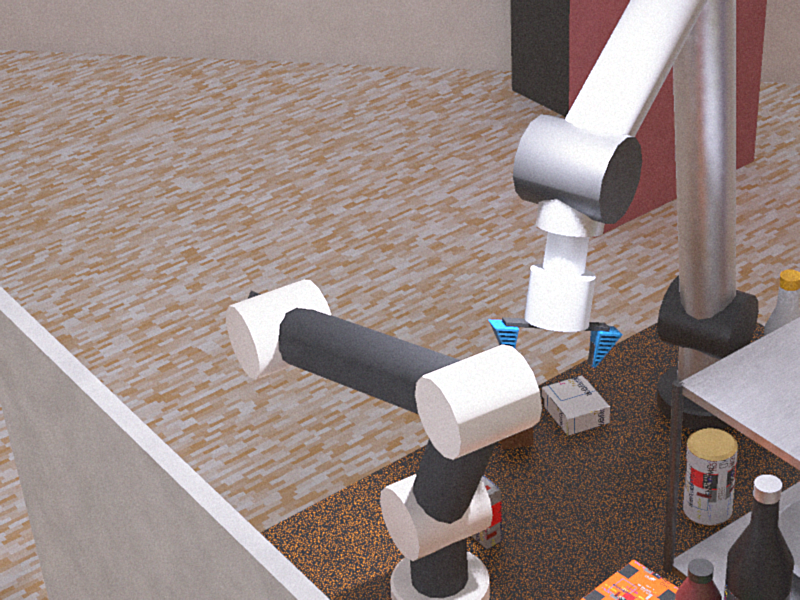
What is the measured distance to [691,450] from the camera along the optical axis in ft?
6.890

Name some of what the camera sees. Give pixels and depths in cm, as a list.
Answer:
- box (575, 405): 233.5 cm
- bottle (761, 551): 179.1 cm

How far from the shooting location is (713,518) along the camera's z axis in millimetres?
2139

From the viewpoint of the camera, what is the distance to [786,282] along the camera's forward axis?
222.4cm

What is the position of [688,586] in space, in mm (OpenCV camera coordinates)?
(340, 338, 1866)

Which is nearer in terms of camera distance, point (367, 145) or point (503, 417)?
point (503, 417)

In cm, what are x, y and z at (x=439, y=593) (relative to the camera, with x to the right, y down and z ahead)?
(5.0, 37.3, 201.1)

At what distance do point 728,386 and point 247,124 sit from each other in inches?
121.01

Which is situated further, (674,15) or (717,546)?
(717,546)

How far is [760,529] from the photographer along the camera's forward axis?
178.4cm

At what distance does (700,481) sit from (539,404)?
0.457 metres

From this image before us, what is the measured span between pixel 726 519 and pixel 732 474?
0.076 m

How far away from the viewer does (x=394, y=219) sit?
4.278 metres

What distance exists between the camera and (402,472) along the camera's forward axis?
2278 millimetres

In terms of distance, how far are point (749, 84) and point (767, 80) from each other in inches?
23.66

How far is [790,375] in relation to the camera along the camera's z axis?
1.915 meters

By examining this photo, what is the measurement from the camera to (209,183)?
449.7 centimetres

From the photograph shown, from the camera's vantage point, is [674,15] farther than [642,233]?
No
